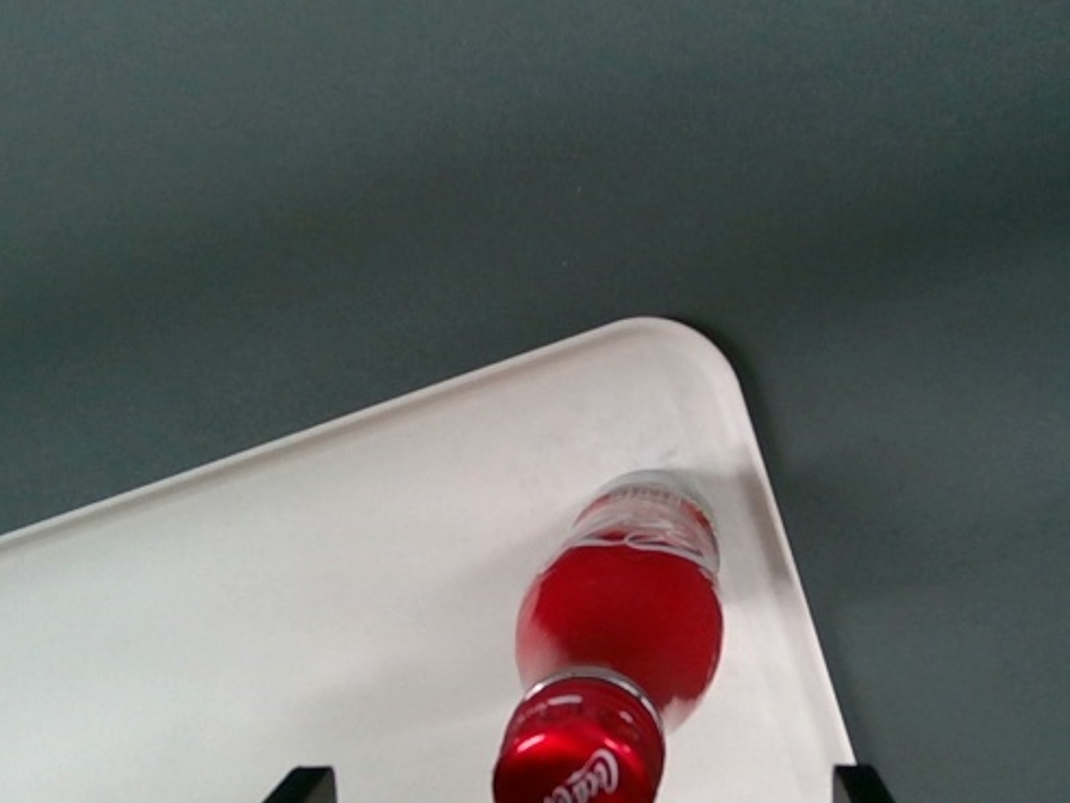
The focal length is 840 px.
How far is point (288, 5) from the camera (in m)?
0.286
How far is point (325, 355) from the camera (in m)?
0.306
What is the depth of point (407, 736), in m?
0.327
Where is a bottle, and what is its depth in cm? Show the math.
Location: (620, 623)
Edge pixels: (518, 626), (692, 707)
Size in the image = √((692 − 518)² + (707 − 626)²) = 192 px
True size ≈ 4.4 cm
Depth = focal length × true size / size in the image = 840 × 4.4 / 192 = 19.3 cm
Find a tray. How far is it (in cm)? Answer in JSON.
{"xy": [266, 612], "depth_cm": 32.2}
